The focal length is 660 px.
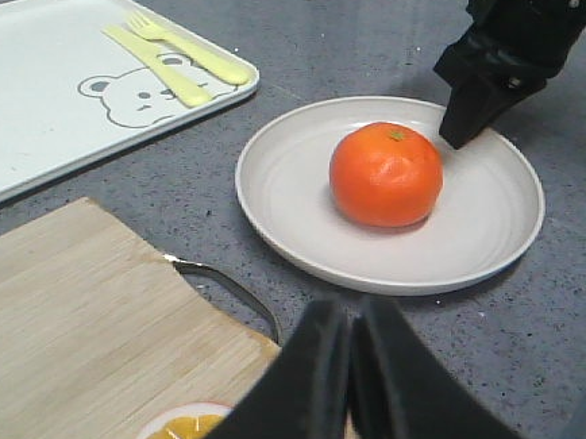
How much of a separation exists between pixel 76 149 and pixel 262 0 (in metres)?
0.324

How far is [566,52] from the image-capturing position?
1.355ft

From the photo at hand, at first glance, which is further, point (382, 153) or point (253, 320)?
point (382, 153)

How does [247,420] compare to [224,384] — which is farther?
[224,384]

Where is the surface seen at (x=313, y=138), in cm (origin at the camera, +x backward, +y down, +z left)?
(-49.3, -6.1, -1.6)

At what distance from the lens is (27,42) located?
0.606 metres

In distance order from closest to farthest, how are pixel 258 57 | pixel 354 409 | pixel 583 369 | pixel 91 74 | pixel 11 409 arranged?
pixel 354 409 < pixel 11 409 < pixel 583 369 < pixel 91 74 < pixel 258 57

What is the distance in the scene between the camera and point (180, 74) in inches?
22.28

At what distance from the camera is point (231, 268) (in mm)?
401

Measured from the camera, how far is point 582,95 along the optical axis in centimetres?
57.6

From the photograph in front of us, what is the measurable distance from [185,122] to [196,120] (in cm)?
1.2

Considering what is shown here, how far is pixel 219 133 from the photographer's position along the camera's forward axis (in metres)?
0.513

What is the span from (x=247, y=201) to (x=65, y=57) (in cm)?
27.3

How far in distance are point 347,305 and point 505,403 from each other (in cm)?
10.0

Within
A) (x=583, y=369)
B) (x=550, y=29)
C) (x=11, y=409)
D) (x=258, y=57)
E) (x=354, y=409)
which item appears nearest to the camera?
(x=354, y=409)

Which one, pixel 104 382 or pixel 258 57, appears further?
pixel 258 57

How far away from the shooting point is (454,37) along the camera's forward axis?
662 millimetres

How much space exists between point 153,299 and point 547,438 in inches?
8.22

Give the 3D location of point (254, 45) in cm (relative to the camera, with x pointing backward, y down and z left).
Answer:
(-63.2, -16.7, 3.7)

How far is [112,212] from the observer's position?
43.6 centimetres

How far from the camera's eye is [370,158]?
1.340 ft

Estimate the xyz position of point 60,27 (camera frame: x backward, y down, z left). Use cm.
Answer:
(-63.3, -17.9, 21.6)
